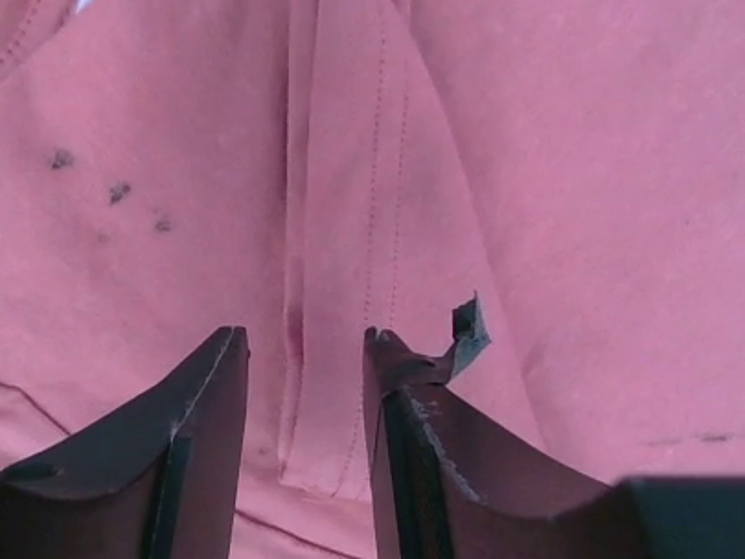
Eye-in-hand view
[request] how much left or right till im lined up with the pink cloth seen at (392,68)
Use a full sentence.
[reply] To be in line with the pink cloth seen at (392,68), the fingertips should slide 2.0 cm to the right.
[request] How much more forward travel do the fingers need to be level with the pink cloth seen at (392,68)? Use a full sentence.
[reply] The axial distance from the jaws to the pink cloth seen at (392,68) is 5.9 cm.
